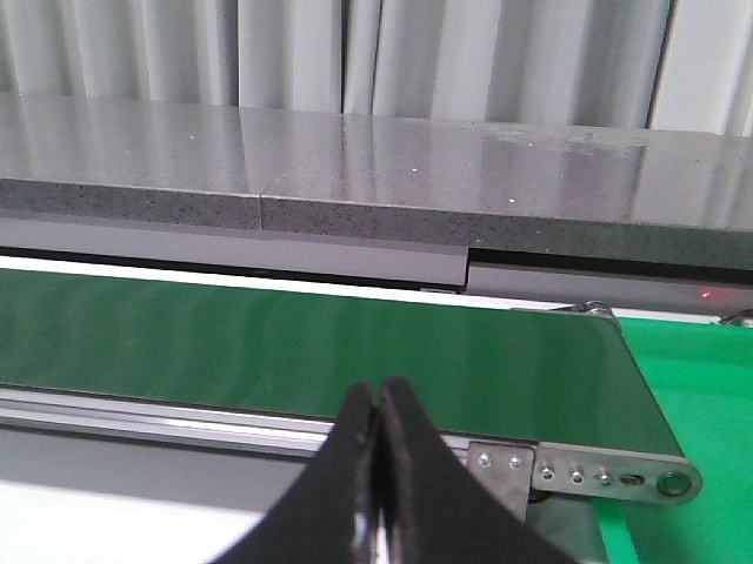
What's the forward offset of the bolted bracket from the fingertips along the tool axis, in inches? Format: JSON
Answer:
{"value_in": 6.0}
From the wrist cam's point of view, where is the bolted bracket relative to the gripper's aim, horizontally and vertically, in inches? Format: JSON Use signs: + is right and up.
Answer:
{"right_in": 2.5, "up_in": -5.3}
